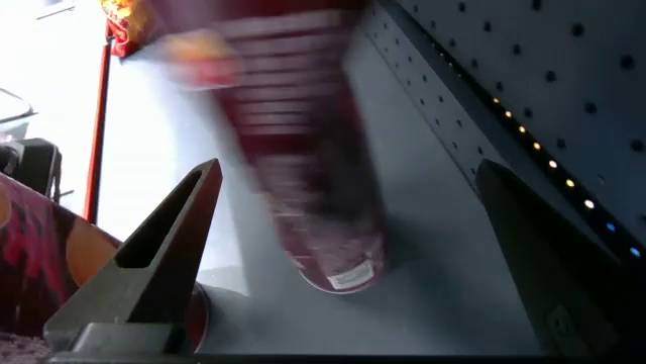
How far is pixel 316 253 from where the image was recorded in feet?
0.544

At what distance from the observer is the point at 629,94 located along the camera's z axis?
135 millimetres

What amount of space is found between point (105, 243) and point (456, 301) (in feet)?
0.668

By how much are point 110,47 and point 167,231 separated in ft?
1.444

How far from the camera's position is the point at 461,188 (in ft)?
0.797

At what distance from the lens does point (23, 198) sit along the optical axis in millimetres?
135

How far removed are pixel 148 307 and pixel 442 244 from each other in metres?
0.194

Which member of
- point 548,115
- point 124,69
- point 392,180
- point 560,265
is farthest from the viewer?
point 124,69

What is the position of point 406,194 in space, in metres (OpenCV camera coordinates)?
(0.064, 0.010, 0.250)

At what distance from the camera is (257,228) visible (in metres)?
0.259

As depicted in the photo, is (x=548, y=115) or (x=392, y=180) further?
(x=392, y=180)

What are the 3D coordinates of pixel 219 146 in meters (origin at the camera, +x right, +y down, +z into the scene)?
(-0.095, -0.033, 0.308)

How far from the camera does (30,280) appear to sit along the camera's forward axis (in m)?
0.119

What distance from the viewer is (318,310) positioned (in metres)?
0.220

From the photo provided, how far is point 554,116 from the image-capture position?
172 millimetres

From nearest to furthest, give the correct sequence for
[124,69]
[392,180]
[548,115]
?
1. [548,115]
2. [392,180]
3. [124,69]

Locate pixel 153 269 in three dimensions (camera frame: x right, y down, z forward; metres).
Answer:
(-0.039, 0.021, 0.077)

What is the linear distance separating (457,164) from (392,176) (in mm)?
49

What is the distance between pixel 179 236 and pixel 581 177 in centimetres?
19.1

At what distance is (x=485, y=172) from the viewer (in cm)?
11.4

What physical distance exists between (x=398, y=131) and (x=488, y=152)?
0.283 ft

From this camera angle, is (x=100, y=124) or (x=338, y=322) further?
(x=100, y=124)
